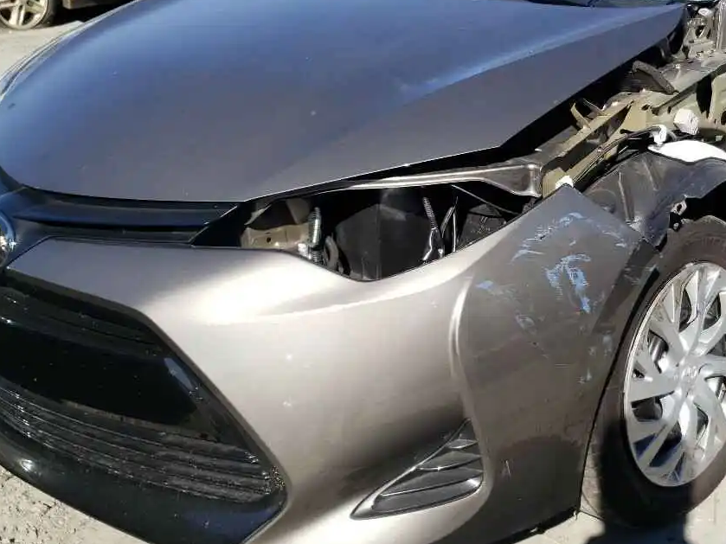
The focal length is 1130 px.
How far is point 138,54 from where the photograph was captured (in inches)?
113

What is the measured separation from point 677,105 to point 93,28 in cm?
163

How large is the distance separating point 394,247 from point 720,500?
4.04 feet

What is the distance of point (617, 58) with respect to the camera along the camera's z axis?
8.23 feet

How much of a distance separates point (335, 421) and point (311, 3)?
1.35 m

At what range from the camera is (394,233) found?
7.52 feet

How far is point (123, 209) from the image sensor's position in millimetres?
2288

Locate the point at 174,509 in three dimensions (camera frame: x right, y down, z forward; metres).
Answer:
(-0.36, 0.46, 2.27)

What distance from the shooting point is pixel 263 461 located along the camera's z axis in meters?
2.16

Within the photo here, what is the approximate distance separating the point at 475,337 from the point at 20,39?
24.3 ft

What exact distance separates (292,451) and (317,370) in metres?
0.16

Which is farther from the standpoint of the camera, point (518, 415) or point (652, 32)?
point (652, 32)

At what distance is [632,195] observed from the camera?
95.1 inches

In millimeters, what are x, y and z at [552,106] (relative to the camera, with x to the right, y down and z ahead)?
(400, -349, 2349)

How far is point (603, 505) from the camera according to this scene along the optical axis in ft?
8.26

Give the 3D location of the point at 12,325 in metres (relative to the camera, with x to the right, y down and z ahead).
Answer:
(-0.70, 0.11, 2.39)

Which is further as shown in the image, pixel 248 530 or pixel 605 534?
pixel 605 534

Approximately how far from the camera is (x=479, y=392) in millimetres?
2125

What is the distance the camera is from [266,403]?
209 cm

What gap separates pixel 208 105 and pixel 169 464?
77 cm

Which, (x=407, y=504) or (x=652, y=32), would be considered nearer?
(x=407, y=504)
